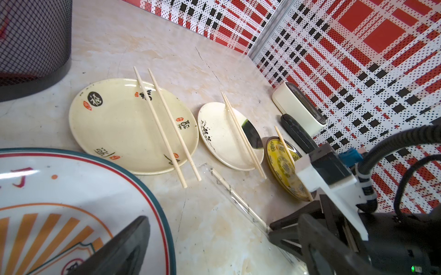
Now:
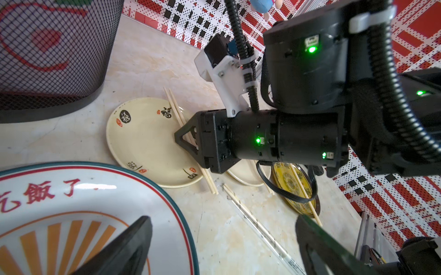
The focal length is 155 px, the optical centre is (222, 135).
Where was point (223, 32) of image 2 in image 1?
[214, 9]
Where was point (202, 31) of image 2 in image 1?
[191, 9]
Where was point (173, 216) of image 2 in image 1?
[148, 206]
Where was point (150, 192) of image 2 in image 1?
[121, 181]
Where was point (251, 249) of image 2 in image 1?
[239, 236]
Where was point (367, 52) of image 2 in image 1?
moved
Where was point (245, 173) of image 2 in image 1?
[236, 158]
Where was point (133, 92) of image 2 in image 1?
[108, 74]
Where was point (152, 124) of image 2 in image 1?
[129, 108]
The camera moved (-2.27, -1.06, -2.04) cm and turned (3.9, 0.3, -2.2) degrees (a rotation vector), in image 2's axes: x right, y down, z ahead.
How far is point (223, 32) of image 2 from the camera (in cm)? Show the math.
In image 1: (214, 9)
Lens distortion: small, but non-square pixels can throw off triangulation
Depth by eye ≈ 61.9 cm
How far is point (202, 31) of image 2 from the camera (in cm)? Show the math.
In image 1: (191, 9)
Lens distortion: small, but non-square pixels can throw off triangulation
Depth by eye ≈ 58.5 cm
